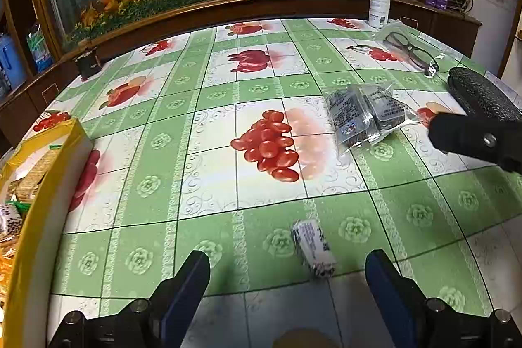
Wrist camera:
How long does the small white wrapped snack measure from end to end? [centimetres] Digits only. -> 3.5
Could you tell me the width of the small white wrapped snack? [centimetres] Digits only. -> 1.7
